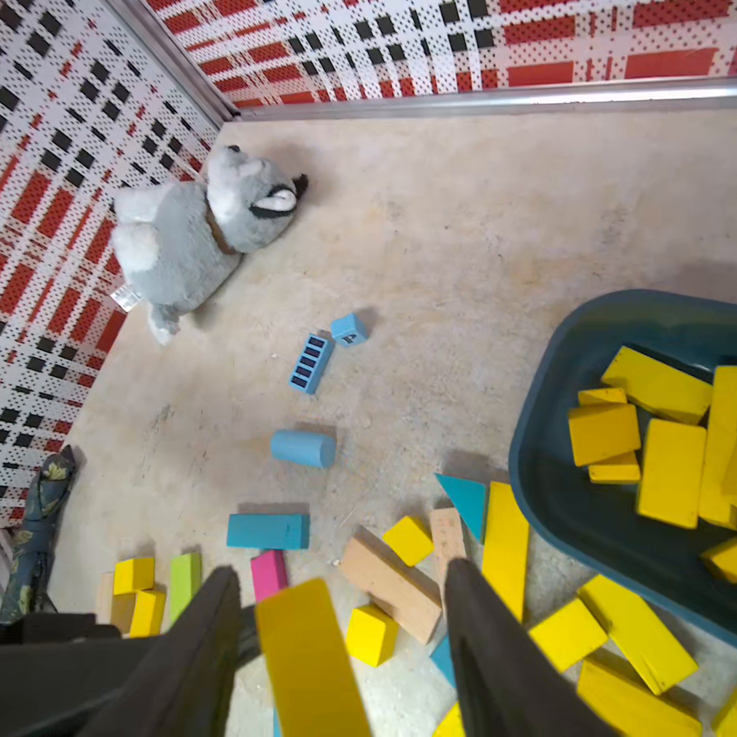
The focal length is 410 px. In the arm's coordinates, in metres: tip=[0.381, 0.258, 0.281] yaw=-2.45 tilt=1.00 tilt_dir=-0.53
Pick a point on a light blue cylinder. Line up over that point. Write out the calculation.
Light blue cylinder: pixel (306, 449)
Where the gripper would land: (503, 586)
Offset right in the image ≈ -0.155 m
Offset up in the image ≈ 0.106 m
Image right, in the arm's axes = (cos(yaw), sin(yaw)) = (cos(-2.45), sin(-2.45)) = (-0.770, -0.638)
Image up, in the arm's axes = (-sin(yaw), cos(yaw)) = (0.638, -0.770)
Move = offset right × image right + offset up × image up = -0.155 × (-0.770, -0.638) + 0.106 × (0.638, -0.770) = (0.187, 0.017) m
New position = tip + move = (0.381, 0.258) + (0.187, 0.017) = (0.568, 0.275) m
Length of the move = √(0.187² + 0.017²) = 0.188 m
Lined up to begin with (within 0.02 m)? 0.188 ≥ 0.02, so no
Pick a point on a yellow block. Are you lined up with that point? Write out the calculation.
Yellow block: pixel (675, 395)
Where the gripper would land: (503, 586)
Offset right in the image ≈ 0.132 m
Offset up in the image ≈ 0.110 m
Image right, in the arm's axes = (cos(yaw), sin(yaw)) = (cos(-2.45), sin(-2.45)) = (-0.770, -0.638)
Image up, in the arm's axes = (-sin(yaw), cos(yaw)) = (0.638, -0.770)
Move = offset right × image right + offset up × image up = 0.132 × (-0.770, -0.638) + 0.110 × (0.638, -0.770) = (-0.031, -0.169) m
New position = tip + move = (0.381, 0.258) + (-0.031, -0.169) = (0.350, 0.089) m
Length of the move = √((-0.031)² + (-0.169)²) = 0.172 m
Lined up (within 0.02 m)? 0.172 ≥ 0.02, so no
